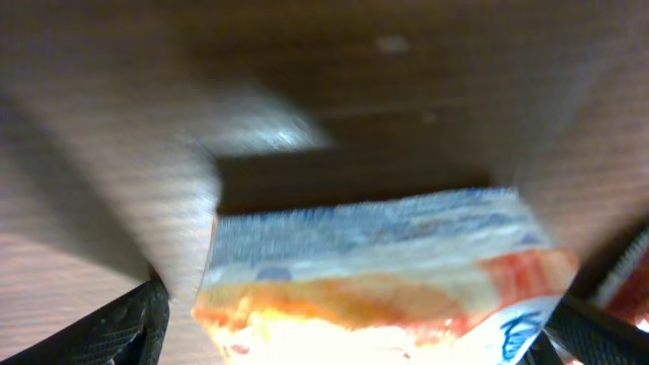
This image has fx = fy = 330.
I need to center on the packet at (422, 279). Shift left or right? Right
